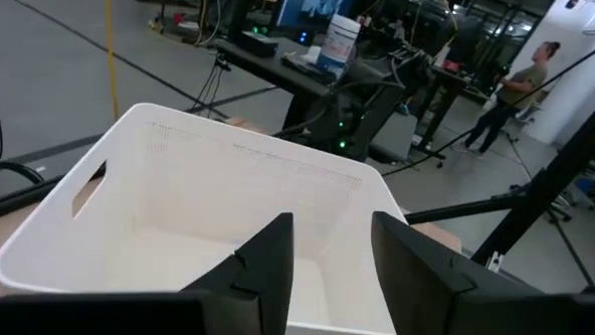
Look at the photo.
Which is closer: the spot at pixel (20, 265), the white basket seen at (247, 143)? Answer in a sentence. Of the spot at pixel (20, 265) and the white basket seen at (247, 143), the lower depth value goes to the spot at pixel (20, 265).
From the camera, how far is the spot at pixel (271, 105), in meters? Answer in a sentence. The z-distance from the camera to the spot at pixel (271, 105) is 3.656 meters.
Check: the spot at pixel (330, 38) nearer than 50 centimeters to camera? No.
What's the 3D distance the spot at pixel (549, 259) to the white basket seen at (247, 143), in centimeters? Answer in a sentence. A straight line from the spot at pixel (549, 259) to the white basket seen at (247, 143) would be 357.5 centimeters long.
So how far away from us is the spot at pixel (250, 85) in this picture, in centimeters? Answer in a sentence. The camera is separated from the spot at pixel (250, 85) by 393.1 centimeters.
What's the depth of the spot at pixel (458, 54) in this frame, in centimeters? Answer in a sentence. Looking through the camera, the spot at pixel (458, 54) is about 353.3 centimeters away.
